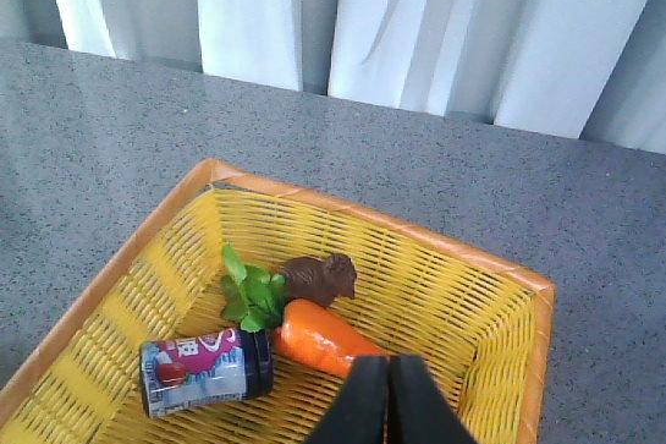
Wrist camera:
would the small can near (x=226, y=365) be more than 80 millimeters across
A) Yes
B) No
B

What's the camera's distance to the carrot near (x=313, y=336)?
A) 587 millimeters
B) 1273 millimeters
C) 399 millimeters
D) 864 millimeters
C

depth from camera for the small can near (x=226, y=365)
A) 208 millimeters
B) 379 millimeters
B

